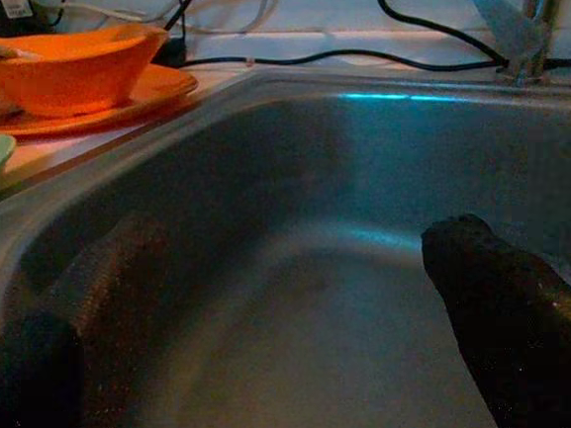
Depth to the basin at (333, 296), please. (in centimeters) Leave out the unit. 39.0
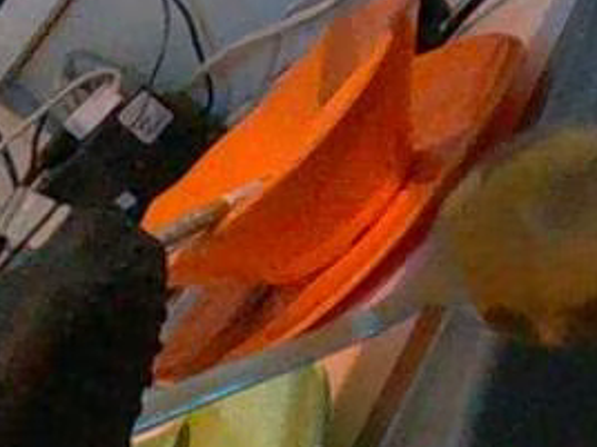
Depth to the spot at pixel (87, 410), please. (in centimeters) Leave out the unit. 8.1
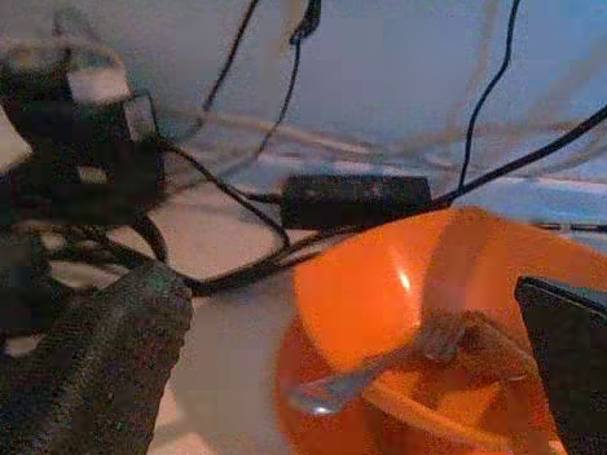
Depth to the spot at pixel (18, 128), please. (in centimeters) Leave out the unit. 44.5
